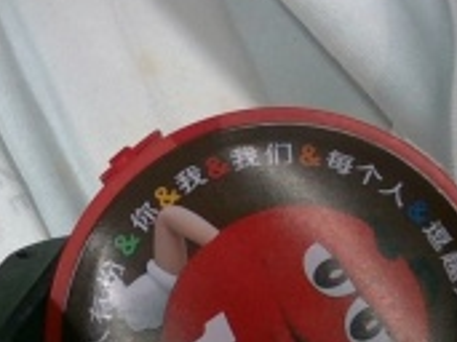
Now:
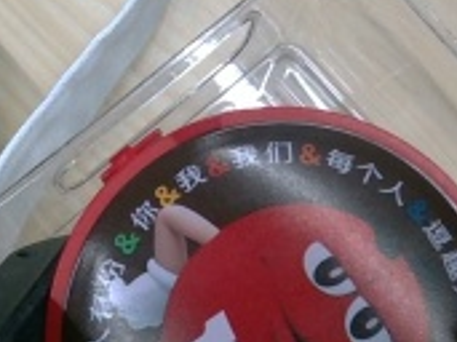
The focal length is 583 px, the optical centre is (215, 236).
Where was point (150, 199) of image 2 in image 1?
moved
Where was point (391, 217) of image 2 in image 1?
moved
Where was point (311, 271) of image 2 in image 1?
moved
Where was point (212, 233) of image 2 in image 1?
moved
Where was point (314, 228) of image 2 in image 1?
moved
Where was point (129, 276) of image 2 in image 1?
moved
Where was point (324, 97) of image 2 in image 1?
out of view
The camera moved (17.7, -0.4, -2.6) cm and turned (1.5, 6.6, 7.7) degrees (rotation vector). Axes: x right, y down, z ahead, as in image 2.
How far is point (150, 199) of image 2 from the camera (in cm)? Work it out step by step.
In image 1: it moved, so can't triangulate
Estimated depth ≈ 6.8 cm
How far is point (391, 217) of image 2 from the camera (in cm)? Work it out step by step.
In image 1: it moved, so can't triangulate
Estimated depth ≈ 6.8 cm
